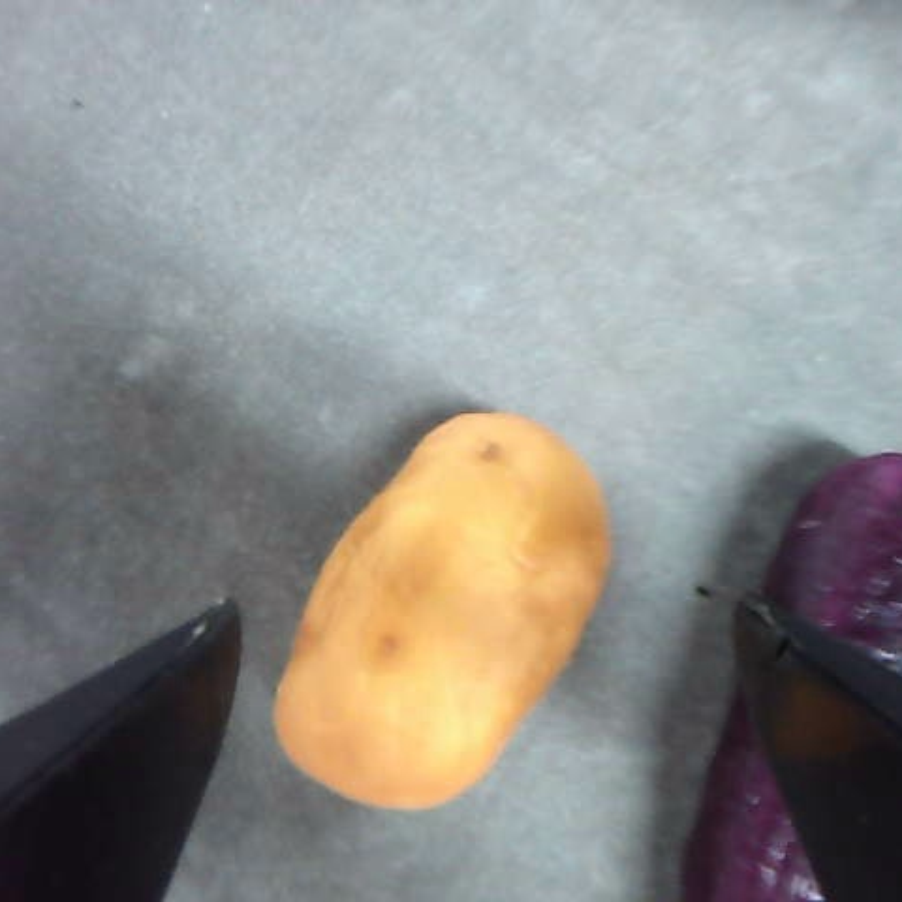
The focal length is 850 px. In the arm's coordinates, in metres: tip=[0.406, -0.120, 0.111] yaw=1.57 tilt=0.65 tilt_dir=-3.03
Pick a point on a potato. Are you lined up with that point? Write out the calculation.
Potato: at (448, 611)
Going straight down, the gripper lands at: (509, 645)
Gap right in the image ≈ -0.013 m
Gap up in the image ≈ 0.007 m
Image right, in the arm's axes = (cos(yaw), sin(yaw)) = (cos(1.57), sin(1.57)) = (0.001, 1.000)
Image up, in the arm's axes = (-sin(yaw), cos(yaw)) = (-1.000, 0.001)
Move = gap right × image right + gap up × image up = -0.013 × (0.001, 1.000) + 0.007 × (-1.000, 0.001) = (-0.007, -0.013) m
Target = tip + move = (0.406, -0.120) + (-0.007, -0.013) = (0.399, -0.133) m
Distance to move = √((-0.007)² + (-0.013)²) = 0.015 m
Lined up (within 0.02 m)? 0.015 < 0.02, so yes
